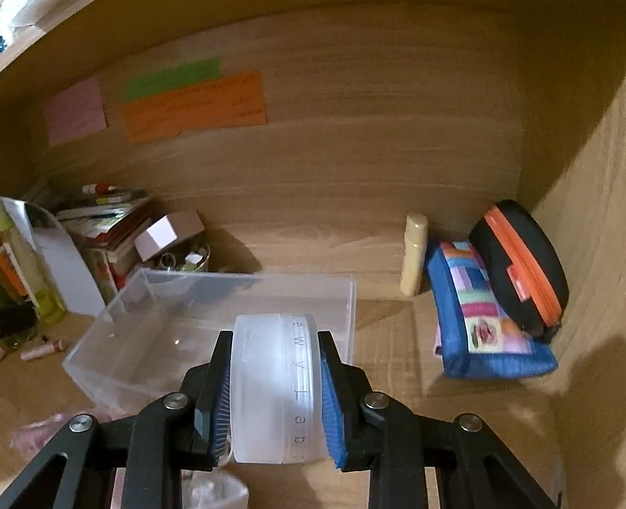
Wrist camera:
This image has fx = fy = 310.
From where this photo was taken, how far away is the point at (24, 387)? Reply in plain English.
The distance between the lens and the point at (24, 387) is 25 cm.

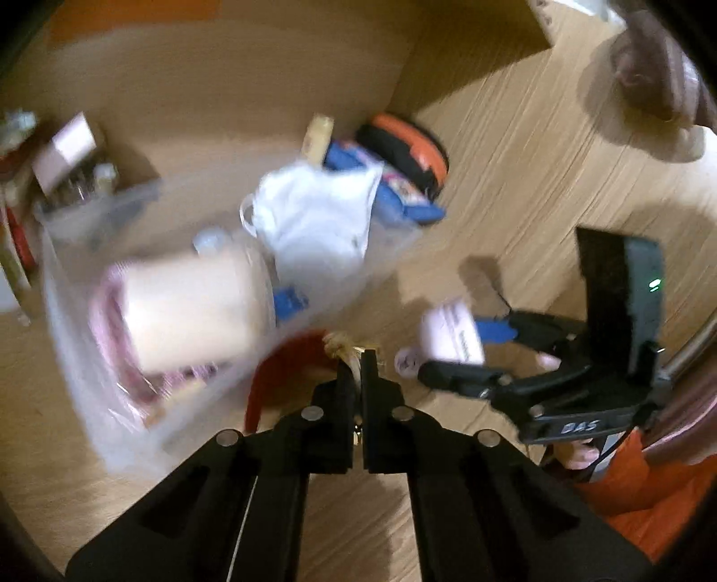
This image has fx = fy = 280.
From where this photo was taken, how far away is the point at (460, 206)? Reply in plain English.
The distance between the lens and the point at (460, 206) is 38 cm.

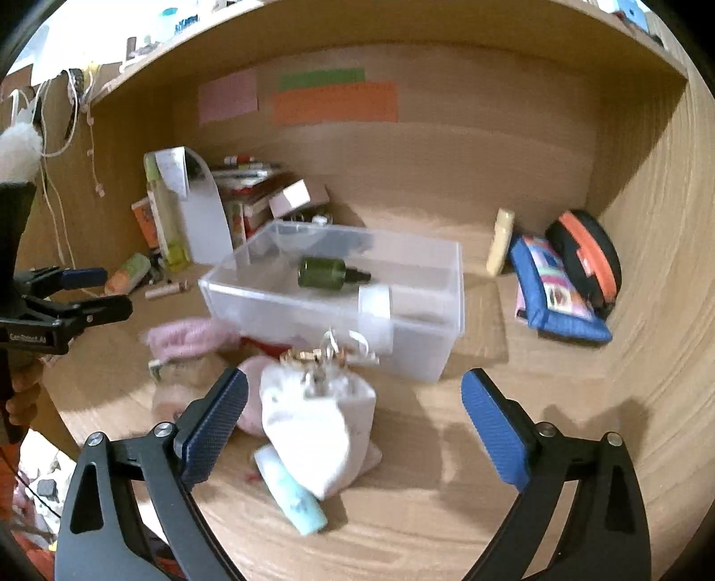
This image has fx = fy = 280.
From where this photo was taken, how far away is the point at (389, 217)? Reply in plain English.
The distance between the lens and the point at (389, 217) is 44 cm.

